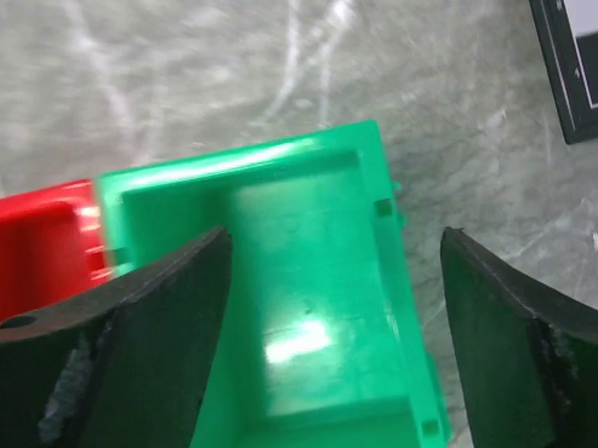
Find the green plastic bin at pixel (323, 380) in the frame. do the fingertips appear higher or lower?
higher
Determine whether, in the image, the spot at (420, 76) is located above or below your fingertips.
above
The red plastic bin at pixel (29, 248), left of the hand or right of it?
left
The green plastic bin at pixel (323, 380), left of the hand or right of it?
left
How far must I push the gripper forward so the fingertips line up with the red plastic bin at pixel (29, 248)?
6.6 cm
